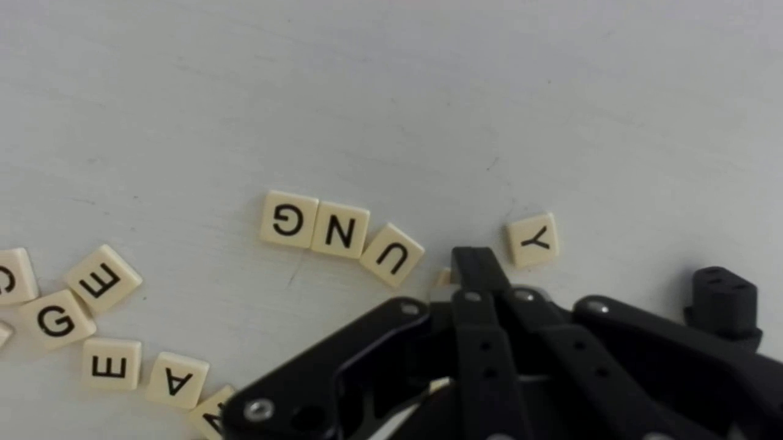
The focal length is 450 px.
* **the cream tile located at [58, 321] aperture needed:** 2 cm
